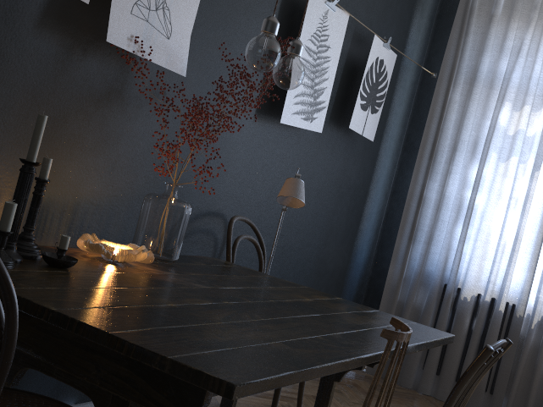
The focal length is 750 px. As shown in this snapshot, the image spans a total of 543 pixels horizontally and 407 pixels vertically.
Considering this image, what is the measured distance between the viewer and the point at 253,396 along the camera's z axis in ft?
13.0

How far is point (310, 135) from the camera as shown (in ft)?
13.6

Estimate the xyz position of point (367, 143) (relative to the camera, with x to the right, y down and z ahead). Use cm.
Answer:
(62, -39, 485)

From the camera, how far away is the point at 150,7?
2676mm

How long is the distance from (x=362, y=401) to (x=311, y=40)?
2123mm

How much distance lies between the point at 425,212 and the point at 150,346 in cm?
381

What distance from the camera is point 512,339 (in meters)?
4.72

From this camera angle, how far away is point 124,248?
8.37 feet

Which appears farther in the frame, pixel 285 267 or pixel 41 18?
pixel 285 267

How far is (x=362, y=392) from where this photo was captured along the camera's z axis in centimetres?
464

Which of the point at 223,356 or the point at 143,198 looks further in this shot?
the point at 143,198

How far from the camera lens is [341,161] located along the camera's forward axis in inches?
180

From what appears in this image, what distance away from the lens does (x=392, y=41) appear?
482 cm

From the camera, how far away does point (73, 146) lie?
2661 mm

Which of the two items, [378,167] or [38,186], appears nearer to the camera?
[38,186]

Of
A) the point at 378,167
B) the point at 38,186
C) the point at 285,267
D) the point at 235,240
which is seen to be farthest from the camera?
the point at 378,167

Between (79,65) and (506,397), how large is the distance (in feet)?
11.4

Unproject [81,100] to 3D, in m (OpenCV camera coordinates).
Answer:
(-0.66, -0.36, 2.64)

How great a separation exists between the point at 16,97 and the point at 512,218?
11.2 ft

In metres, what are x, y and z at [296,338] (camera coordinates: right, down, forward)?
(0.07, 0.36, 2.00)

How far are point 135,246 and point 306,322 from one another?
0.70m

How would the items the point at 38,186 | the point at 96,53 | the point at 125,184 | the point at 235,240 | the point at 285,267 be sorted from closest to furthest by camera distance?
the point at 38,186, the point at 96,53, the point at 125,184, the point at 235,240, the point at 285,267

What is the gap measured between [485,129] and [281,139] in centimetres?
177
